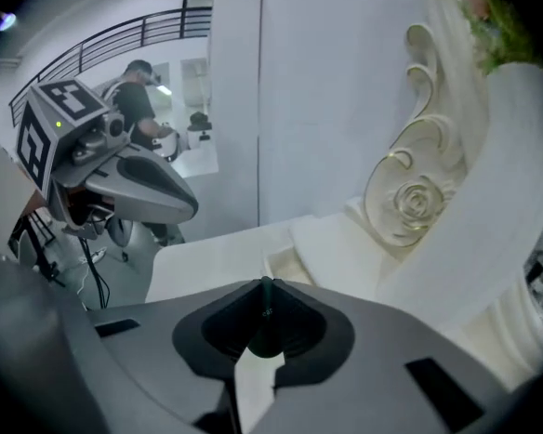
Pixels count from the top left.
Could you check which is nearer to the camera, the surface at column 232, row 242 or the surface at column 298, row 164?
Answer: the surface at column 232, row 242
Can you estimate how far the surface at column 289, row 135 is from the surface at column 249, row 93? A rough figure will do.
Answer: 41 centimetres
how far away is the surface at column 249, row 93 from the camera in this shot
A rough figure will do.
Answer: 58 centimetres
